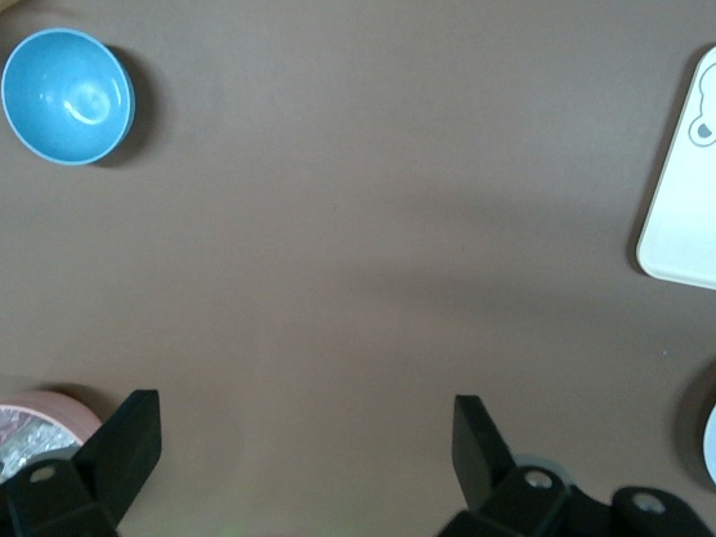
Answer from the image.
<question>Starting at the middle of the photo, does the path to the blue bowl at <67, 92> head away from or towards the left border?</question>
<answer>towards</answer>
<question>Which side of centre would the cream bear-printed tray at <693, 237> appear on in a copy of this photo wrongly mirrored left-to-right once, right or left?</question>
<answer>left</answer>
